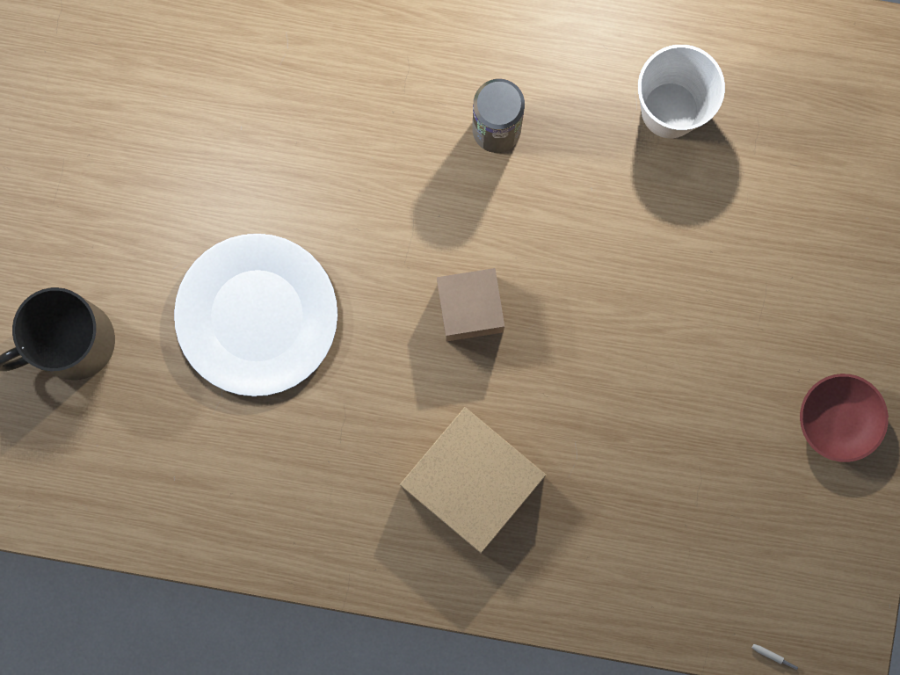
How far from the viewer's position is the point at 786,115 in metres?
2.19

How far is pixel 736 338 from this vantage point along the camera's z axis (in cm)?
216.3

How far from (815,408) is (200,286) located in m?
0.67

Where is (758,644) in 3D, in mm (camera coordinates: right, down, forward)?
(328, 326, 2130)

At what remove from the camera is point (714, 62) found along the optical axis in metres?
2.08

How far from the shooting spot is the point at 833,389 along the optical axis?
2.15m

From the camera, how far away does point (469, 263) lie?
7.127 feet

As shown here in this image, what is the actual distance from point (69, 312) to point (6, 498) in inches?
8.29

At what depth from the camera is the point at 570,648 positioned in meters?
2.13

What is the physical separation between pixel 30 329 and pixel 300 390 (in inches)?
11.52

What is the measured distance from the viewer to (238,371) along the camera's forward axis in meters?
2.15

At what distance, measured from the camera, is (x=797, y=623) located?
6.993ft

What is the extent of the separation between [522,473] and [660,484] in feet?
0.52

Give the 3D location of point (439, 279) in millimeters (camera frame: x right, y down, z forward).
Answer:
(-12, -61, 2108)
